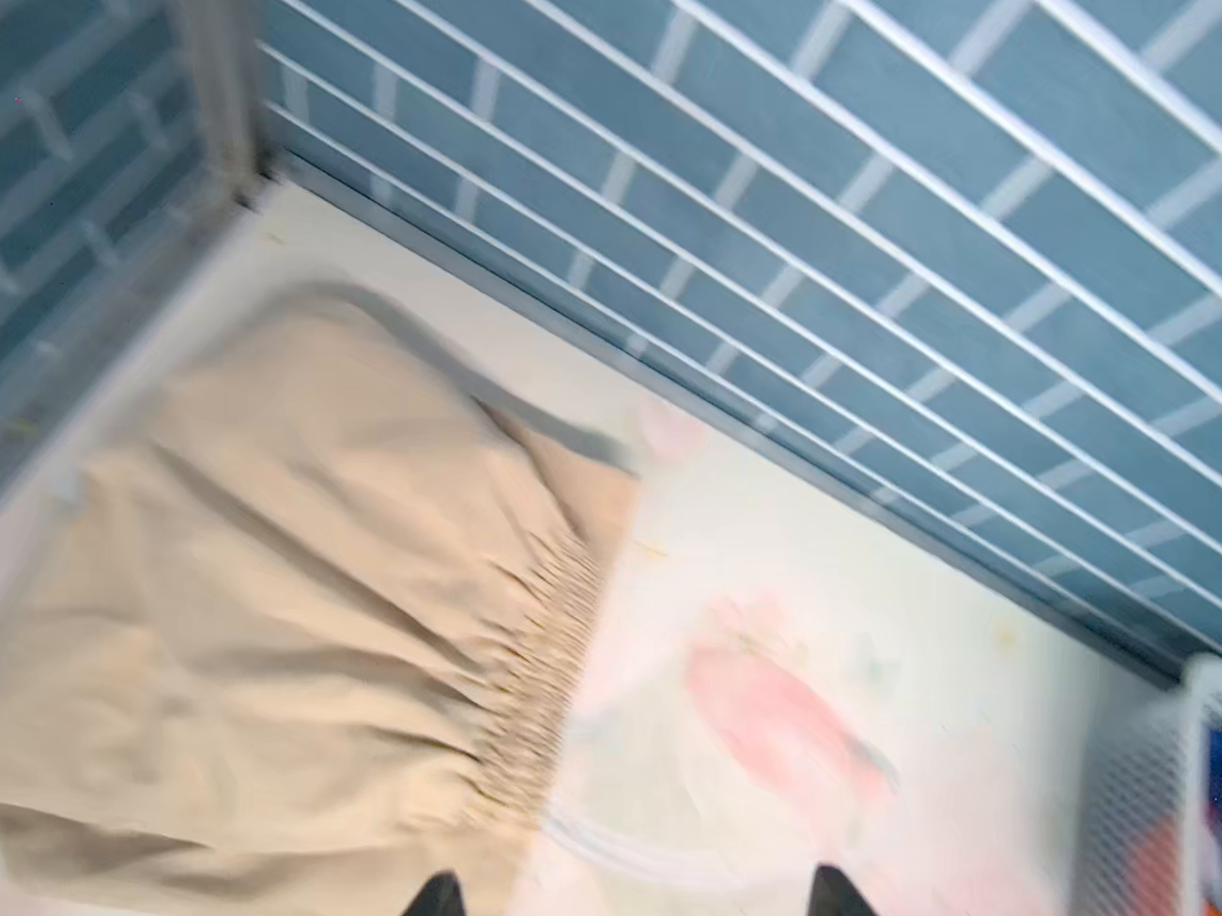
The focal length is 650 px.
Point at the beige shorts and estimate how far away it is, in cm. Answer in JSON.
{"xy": [289, 614], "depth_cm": 35.8}
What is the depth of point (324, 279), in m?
0.446
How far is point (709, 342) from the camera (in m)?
0.465
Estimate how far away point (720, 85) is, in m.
0.325
